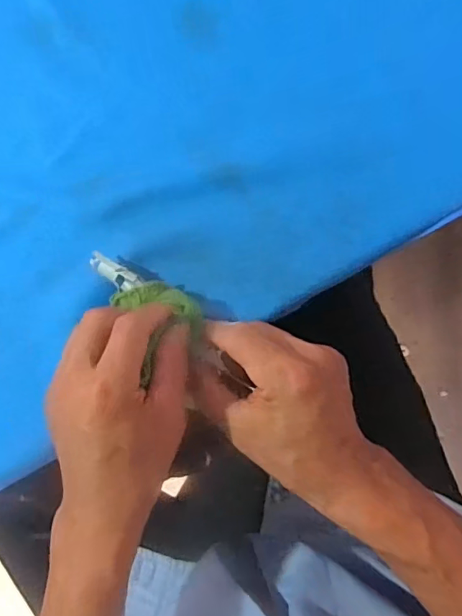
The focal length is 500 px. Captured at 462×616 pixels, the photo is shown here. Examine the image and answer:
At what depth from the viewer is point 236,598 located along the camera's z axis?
36.5 cm

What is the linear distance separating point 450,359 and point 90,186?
77.5cm

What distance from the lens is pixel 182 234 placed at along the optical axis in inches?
14.55

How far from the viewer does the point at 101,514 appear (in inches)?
10.92

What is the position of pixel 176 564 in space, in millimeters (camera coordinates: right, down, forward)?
(-54, 245, 464)

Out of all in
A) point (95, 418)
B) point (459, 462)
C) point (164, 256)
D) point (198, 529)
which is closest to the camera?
point (95, 418)

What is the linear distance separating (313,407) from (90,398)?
0.432 ft

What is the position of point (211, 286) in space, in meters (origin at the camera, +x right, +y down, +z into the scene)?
(-0.016, -0.016, 0.366)

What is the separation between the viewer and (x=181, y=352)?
0.318 metres

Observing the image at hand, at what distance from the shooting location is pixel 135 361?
0.923 feet

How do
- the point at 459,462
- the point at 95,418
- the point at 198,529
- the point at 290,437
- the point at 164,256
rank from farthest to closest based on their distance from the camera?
the point at 459,462, the point at 198,529, the point at 164,256, the point at 290,437, the point at 95,418

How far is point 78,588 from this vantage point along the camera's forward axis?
276 millimetres

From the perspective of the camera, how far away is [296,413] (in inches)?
11.79

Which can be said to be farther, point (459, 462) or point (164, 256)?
point (459, 462)

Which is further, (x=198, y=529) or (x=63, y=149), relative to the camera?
(x=198, y=529)

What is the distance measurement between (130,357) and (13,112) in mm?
238

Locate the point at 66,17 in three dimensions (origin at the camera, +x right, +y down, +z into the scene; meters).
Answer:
(-0.131, -0.228, 0.383)

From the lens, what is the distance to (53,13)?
383 mm

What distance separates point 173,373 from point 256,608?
18.5 centimetres

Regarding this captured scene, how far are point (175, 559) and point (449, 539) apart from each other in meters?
0.261

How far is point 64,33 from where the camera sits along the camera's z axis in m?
0.382

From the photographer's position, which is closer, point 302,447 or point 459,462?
point 302,447

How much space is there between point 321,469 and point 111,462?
0.127 m
